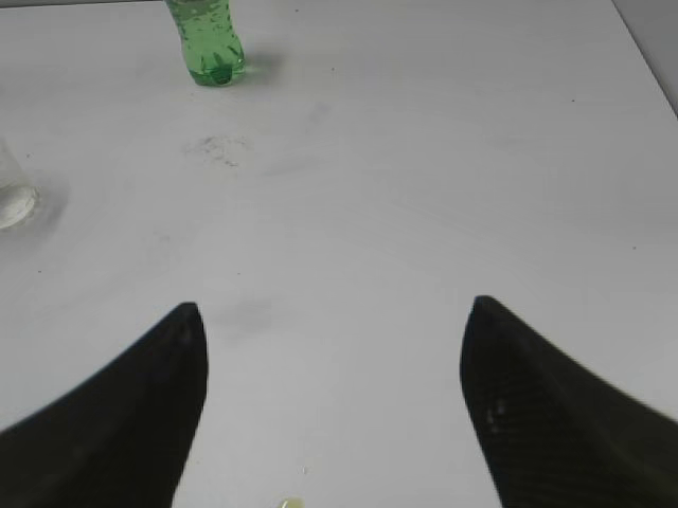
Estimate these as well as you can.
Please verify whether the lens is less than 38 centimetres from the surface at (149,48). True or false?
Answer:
false
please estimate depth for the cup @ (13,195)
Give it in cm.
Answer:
45.0 centimetres
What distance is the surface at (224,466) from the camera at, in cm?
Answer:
32.0 centimetres
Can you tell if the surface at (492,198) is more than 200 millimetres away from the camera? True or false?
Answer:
true
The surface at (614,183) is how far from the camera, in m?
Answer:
0.436 metres
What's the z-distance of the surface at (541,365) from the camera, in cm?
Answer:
8.9 centimetres
